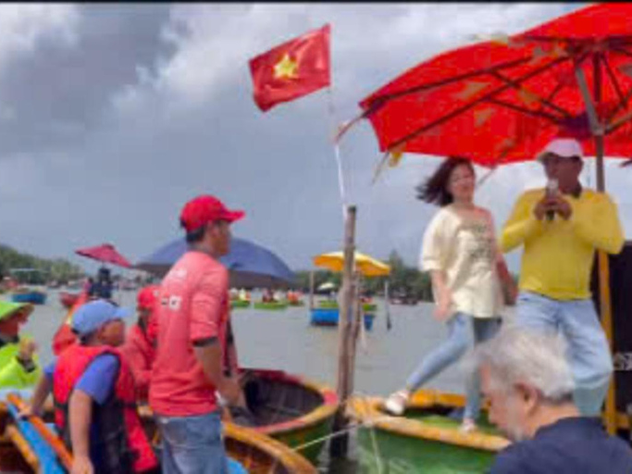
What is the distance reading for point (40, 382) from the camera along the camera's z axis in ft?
15.0

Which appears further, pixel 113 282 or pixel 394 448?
pixel 113 282

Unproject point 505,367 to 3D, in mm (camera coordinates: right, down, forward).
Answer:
(510, 350, 2218)

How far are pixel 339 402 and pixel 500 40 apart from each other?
16.1 feet

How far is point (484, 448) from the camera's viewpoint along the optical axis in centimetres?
478

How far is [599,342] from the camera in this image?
175 inches

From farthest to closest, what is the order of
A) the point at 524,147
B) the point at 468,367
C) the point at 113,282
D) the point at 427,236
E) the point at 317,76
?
the point at 113,282 > the point at 317,76 > the point at 524,147 > the point at 427,236 > the point at 468,367

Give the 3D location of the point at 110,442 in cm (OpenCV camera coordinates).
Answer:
(-99, 99, 398)

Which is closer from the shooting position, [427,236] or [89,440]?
[89,440]

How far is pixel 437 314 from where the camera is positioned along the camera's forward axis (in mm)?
5132

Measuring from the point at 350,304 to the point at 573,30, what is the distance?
517 cm

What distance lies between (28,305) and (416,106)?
3521 millimetres

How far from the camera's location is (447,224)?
16.7 ft

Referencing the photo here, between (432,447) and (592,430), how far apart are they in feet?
10.1

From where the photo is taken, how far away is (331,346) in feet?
124

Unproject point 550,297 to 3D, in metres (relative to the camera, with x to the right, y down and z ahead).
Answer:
(1.29, 0.33, 4.54)

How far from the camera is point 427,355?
5.23 meters

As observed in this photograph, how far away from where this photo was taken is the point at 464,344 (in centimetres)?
507

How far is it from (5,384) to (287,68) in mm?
4093

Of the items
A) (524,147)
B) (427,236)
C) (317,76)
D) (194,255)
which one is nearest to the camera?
(194,255)

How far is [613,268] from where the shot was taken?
5305mm

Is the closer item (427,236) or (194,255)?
(194,255)

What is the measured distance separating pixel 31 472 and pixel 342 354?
4380 mm
